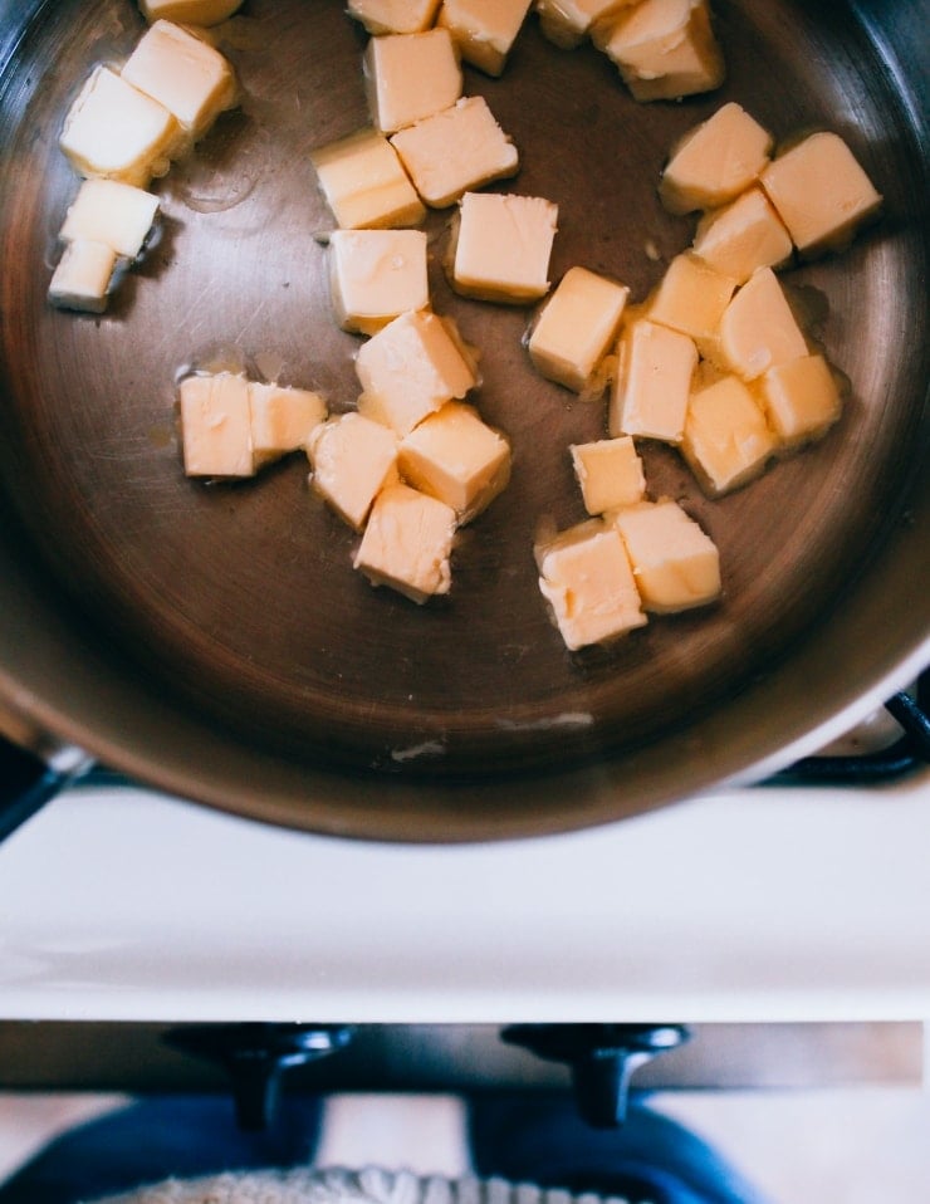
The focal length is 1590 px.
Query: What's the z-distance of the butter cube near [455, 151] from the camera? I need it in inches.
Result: Around 14.3 inches
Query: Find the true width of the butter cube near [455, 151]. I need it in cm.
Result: Around 1.9 centimeters
